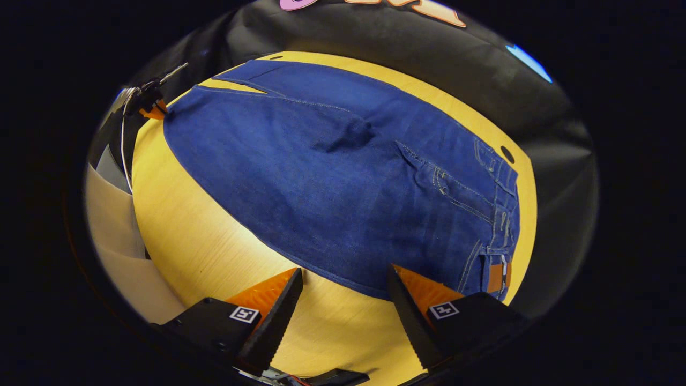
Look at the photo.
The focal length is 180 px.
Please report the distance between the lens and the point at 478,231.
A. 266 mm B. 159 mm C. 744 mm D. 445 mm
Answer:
B
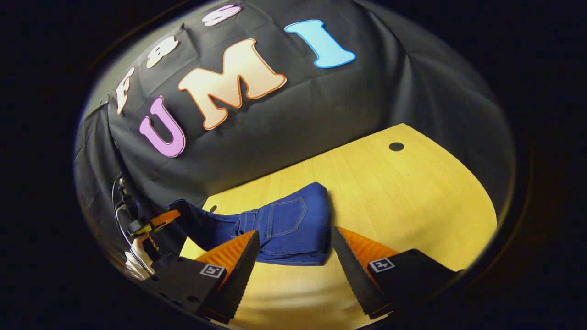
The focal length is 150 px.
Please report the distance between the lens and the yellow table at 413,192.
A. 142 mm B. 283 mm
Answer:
B
